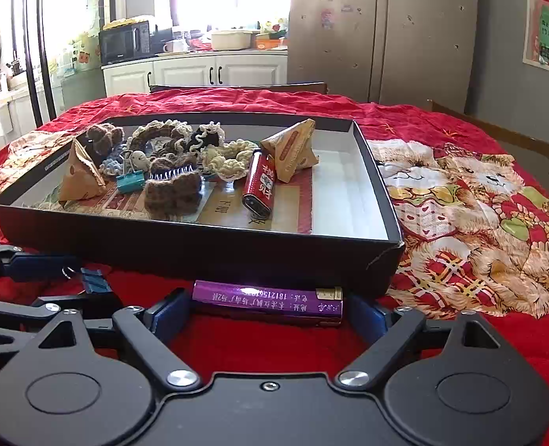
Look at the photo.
The depth at the purple lighter @ (268, 303) is 0.143 meters.
Point (513, 135) sits deeper in the scene than point (83, 249), by 0.398 meters.
Going straight from the purple lighter @ (268, 303) to point (265, 176) covers 0.120 meters.
Along the camera's viewing axis, point (518, 216) is 0.230 meters out.
The distance separating point (518, 216) and point (83, 249) is roughly 0.394 meters.
Between point (493, 184) and point (180, 177), the greater distance from the camera belongs to point (493, 184).
The distance of point (493, 184) from point (513, 135) is about 0.509 meters.
The depth of point (265, 176) is 0.235 meters.
